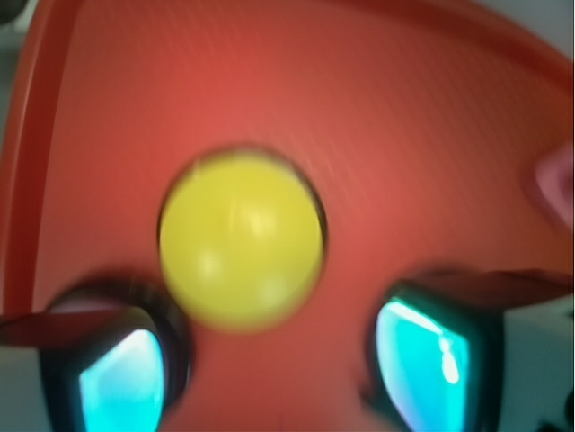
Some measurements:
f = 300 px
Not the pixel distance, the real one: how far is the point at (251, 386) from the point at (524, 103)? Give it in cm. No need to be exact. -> 24 centimeters
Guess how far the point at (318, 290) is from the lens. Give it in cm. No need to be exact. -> It's roughly 17 centimeters from the lens.
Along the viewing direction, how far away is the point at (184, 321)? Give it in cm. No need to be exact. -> I'd estimate 16 centimeters.
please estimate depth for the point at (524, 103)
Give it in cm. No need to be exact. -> Its depth is about 17 centimeters.
